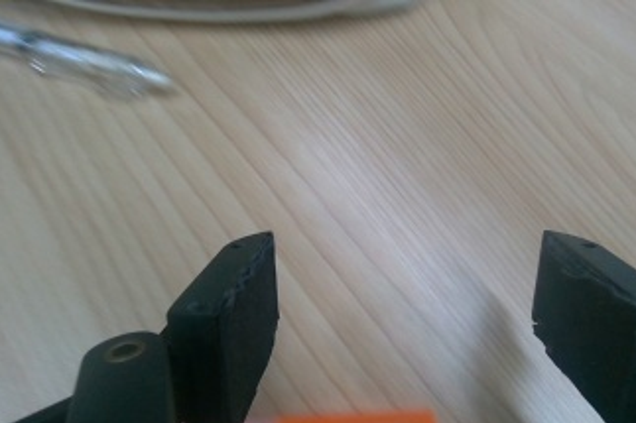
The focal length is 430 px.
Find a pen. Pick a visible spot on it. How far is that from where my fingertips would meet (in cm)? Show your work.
Where the fingertips would meet: pixel (403, 260), depth ≈ 11.2 cm
Pen: pixel (62, 58), depth ≈ 16.4 cm
Ahead = object depth − fingertip depth = 16.4 − 11.2 = 5.2 cm
Right of the fingertips ≈ -12.7 cm
Down from the fingertips ≈ -7.5 cm
Straight-line distance = √(ahead² + right² + down²) = √(5.2² + (-12.7)² + (-7.5)²) = 15.6 cm
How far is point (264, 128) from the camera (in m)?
0.154
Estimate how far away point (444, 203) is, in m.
0.139
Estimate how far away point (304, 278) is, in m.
0.131
